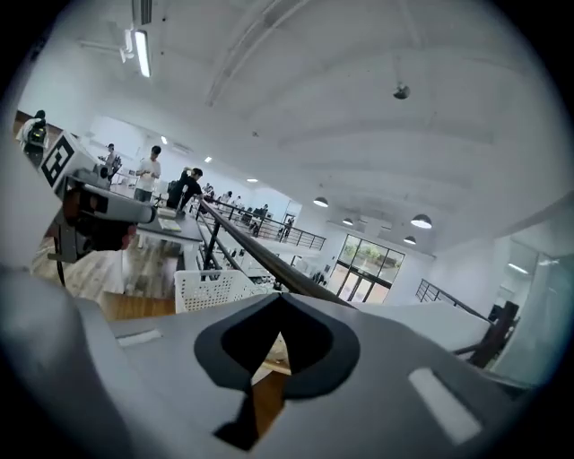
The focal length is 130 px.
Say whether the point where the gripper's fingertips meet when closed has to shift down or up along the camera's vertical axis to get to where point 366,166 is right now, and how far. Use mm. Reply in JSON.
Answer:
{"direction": "up", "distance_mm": 1847}

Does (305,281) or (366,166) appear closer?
(305,281)

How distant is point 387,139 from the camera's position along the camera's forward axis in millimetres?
2204

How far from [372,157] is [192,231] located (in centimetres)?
420.8

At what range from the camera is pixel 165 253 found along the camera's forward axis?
6.143ft

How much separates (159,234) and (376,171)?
4893 mm

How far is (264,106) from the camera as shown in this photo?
8.683ft

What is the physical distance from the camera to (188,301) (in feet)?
1.17

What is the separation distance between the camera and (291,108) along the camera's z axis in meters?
2.51

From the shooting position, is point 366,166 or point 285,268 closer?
point 285,268

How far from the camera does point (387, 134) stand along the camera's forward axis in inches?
82.34

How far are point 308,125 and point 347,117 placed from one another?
40.70 inches

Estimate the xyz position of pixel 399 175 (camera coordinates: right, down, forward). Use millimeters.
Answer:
(3262, -1451, 2980)

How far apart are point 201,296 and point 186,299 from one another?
5.2 centimetres

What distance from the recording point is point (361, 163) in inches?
135.97

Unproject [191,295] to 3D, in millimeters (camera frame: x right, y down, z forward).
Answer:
(-303, 227, 367)

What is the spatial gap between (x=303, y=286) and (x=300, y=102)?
3424 millimetres

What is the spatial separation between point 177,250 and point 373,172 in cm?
536.1

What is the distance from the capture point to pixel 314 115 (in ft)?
8.28

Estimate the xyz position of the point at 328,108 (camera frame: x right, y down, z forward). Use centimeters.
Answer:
(93.6, -244.6, 220.0)

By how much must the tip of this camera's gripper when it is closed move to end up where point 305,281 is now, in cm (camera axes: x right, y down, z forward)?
(9.0, 15.5, 38.6)

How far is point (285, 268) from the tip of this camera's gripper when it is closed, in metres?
0.48

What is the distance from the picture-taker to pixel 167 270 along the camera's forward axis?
1.56 m
